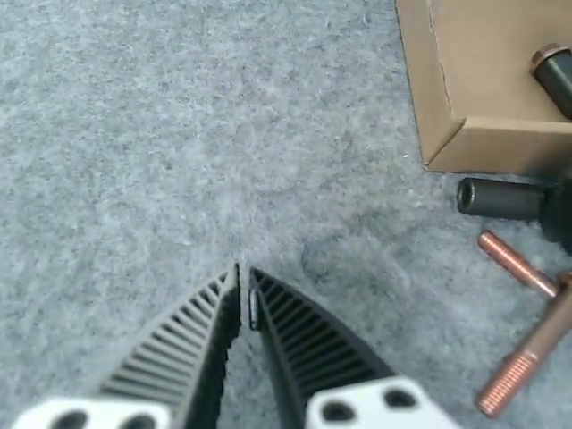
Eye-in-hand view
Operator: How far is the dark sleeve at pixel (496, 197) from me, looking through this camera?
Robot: approximately 19 cm
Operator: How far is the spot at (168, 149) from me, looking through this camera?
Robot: approximately 20 cm
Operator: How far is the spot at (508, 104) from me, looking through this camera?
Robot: approximately 23 cm
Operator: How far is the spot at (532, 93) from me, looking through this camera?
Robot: approximately 23 cm
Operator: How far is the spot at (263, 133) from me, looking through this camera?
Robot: approximately 21 cm
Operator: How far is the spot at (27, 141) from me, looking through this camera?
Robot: approximately 20 cm
